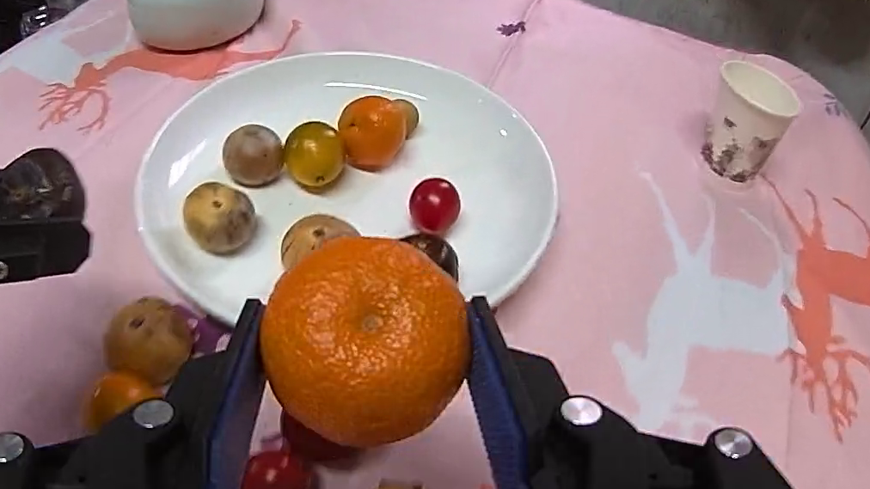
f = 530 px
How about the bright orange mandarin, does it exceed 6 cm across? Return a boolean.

false

